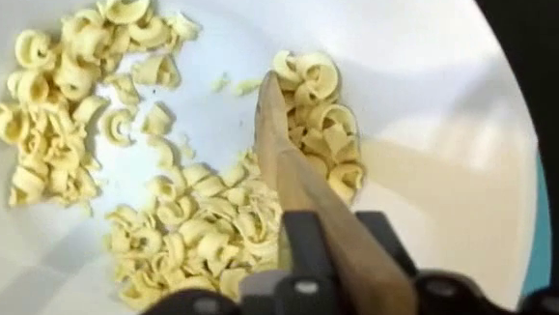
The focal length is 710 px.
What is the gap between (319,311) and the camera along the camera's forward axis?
11.5cm

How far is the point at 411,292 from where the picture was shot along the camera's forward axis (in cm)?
12.4

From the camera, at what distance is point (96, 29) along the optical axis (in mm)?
262

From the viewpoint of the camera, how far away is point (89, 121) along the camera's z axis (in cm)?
28.4

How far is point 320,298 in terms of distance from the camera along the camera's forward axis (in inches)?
4.69

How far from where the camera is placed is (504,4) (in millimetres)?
417
